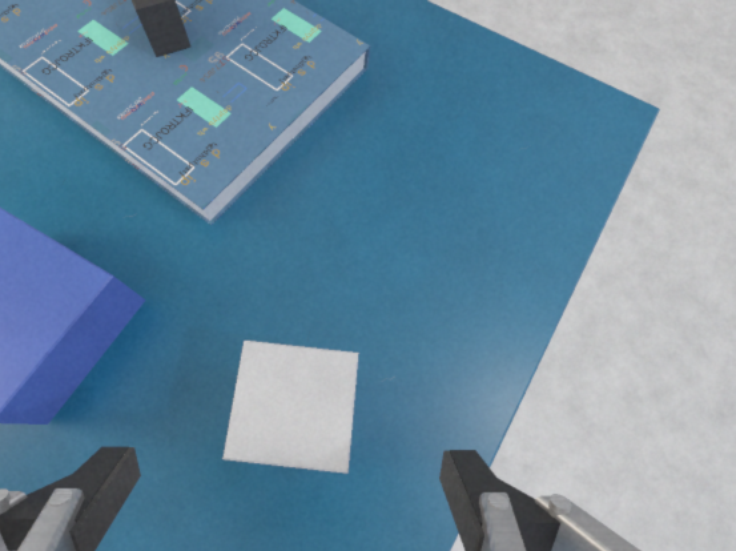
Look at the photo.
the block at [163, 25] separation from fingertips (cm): 24.9
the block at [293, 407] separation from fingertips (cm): 2.4
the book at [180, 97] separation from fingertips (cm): 21.9
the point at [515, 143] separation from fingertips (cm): 23.9
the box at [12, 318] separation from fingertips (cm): 14.3
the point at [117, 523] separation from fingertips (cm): 11.6
